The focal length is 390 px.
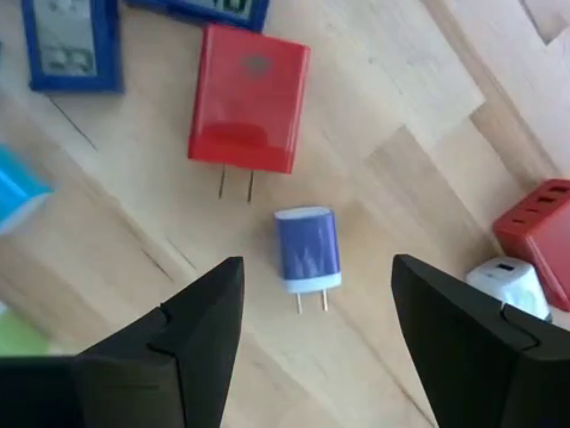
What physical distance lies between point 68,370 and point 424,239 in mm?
200

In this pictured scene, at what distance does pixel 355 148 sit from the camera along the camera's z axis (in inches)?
7.76

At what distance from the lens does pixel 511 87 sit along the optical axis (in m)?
0.204

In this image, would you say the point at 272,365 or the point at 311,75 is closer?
the point at 311,75

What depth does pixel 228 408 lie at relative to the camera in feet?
0.691

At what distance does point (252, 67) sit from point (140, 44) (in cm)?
5.7

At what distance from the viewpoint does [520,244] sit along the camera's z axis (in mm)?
197

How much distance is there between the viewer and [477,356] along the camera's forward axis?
0.067 metres

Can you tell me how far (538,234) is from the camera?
0.191 m

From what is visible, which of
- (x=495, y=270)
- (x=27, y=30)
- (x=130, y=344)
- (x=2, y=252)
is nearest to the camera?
(x=130, y=344)

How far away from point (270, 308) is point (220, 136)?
3.73 inches

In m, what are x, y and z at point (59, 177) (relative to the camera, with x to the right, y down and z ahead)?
(-0.104, -0.017, 0.179)

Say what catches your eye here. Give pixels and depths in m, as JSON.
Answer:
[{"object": "small purple-and-white plug charger", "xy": [306, 252], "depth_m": 0.173}, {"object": "wooden bench", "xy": [411, 156], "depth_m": 0.202}]

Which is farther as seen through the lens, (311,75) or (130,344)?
(311,75)

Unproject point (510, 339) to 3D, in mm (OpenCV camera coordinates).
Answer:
(36, 20, 61)

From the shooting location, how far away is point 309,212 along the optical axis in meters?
0.180

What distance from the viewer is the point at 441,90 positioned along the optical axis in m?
0.199

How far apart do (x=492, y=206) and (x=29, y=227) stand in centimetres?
23.7
